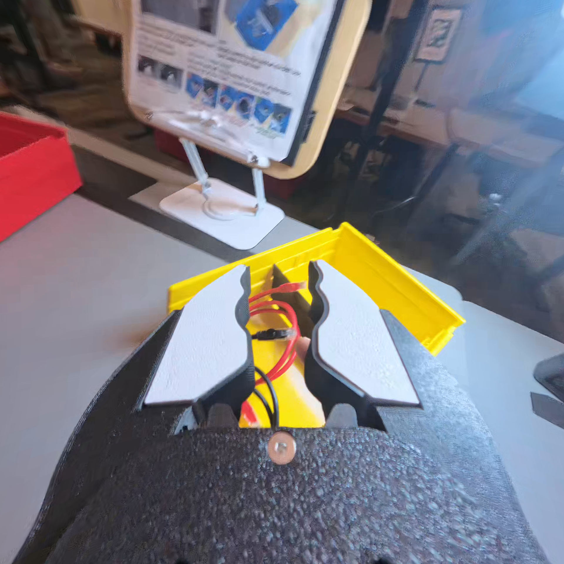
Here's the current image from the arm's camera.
| nearer to lens (the surface at (98, 56) / the surface at (146, 73)) | the surface at (146, 73) |
| depth order the surface at (251, 406) vs the surface at (49, 148) - farther | the surface at (49, 148) |
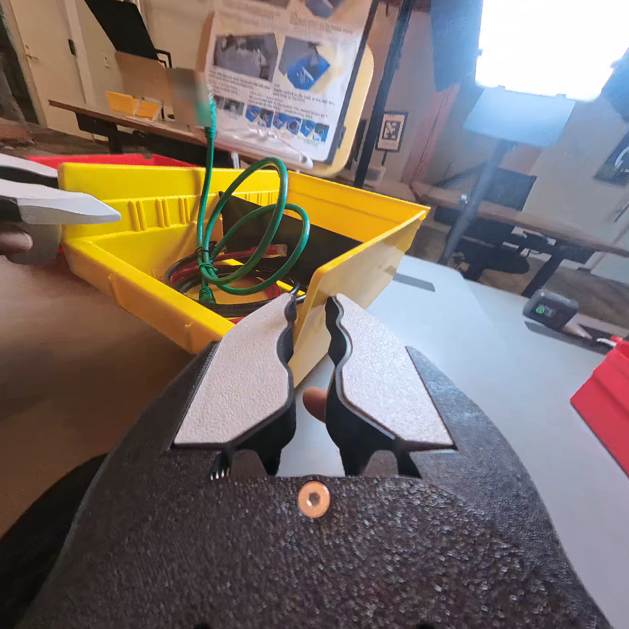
| nearer to lens (the surface at (21, 278) / the surface at (422, 197)) | the surface at (21, 278) |
| depth order the surface at (610, 82) vs the surface at (91, 332) - farther | the surface at (610, 82) |
